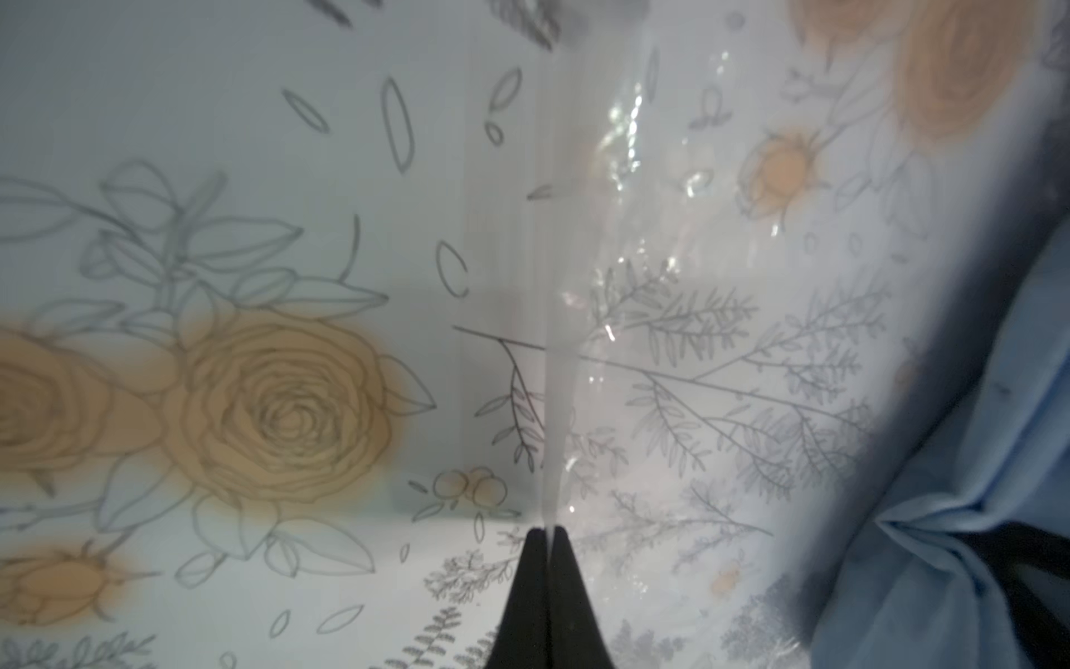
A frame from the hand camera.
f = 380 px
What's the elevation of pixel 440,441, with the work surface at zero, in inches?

0.0 inches

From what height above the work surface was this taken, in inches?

3.0 inches

